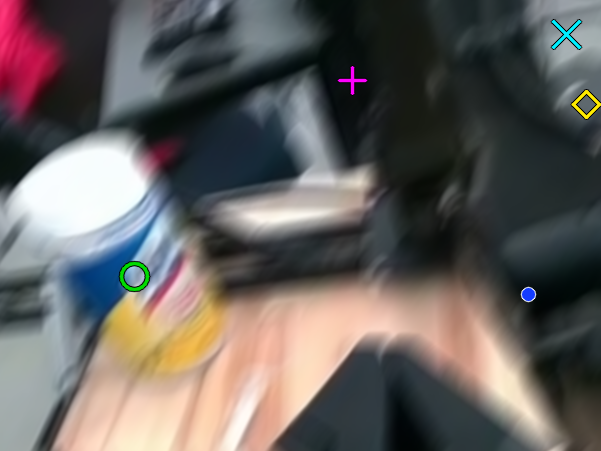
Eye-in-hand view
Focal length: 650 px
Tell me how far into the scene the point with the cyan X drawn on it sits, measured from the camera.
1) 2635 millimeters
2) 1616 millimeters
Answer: 1
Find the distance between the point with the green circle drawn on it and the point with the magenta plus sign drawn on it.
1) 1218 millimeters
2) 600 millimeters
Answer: 2
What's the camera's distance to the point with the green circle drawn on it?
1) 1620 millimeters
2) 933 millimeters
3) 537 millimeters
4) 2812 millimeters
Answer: 3
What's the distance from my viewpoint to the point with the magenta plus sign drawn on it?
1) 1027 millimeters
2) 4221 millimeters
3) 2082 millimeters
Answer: 1
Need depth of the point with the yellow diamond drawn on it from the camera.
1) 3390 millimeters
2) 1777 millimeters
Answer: 2
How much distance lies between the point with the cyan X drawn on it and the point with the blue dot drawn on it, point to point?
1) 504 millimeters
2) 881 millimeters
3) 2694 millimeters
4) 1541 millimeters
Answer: 3
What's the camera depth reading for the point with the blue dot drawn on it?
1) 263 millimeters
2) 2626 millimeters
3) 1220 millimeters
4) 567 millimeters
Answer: 1
